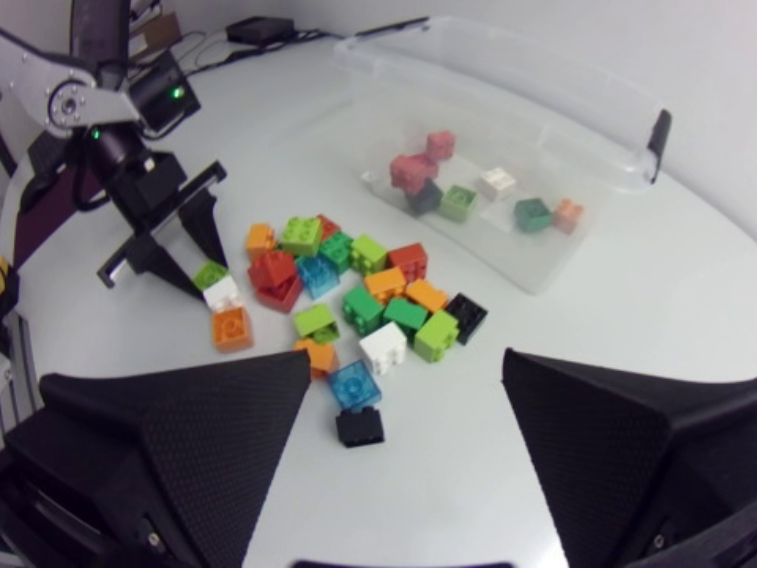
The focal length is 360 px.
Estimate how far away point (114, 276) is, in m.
0.23
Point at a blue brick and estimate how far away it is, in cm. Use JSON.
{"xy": [354, 387], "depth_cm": 25.7}
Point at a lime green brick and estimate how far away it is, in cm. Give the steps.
Location: (302, 235)
Edges: (281, 235), (321, 238)
Size in pixels = sqrt((321 - 281)^2 + (238 - 235)^2) = 40 px
True size ≈ 3.7 cm
Depth = focal length * true size / size in pixels = 360 * 3.7 / 40 = 33.3 cm
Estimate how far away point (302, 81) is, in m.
0.62
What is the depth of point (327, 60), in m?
0.70
